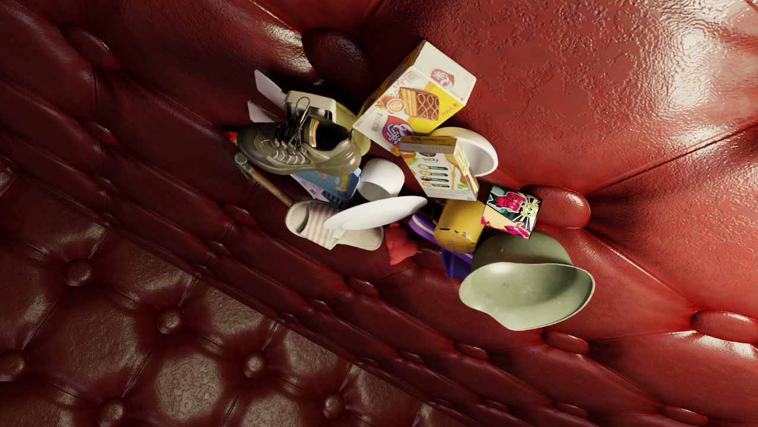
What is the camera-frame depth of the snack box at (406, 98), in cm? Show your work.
Opposite edges: (454, 61), (377, 144)
Physical span across the line of sight ≈ 19.5 cm
Span in the image = √((454 - 377)² + (144 - 61)²) = 113 px
Focal length ≈ 540 px
Depth = focal length × physical span / span in the image = 540 × 19.5 / 113 = 93.2 cm
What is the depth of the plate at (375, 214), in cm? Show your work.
Opposite edges: (323, 226), (427, 201)
Physical span across the line of sight ≈ 24.2 cm
Span in the image = √((427 - 323)² + (226 - 201)²) = 107 px
Depth = focal length × physical span / span in the image = 540 × 24.2 / 107 = 122.1 cm
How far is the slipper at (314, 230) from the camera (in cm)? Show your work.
Opposite edges: (288, 209), (378, 248)
Physical span across the line of sight ≈ 25.2 cm
Span in the image = √((378 - 288)² + (248 - 209)²) = 98 px
Depth = focal length × physical span / span in the image = 540 × 25.2 / 98 = 138.9 cm
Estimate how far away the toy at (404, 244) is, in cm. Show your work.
Opposite edges: (389, 223), (406, 258)
Physical span across the line of sight ≈ 9.9 cm
Span in the image = √((406 - 389)² + (258 - 223)²) = 39 px
Depth = focal length × physical span / span in the image = 540 × 9.9 / 39 = 137.1 cm
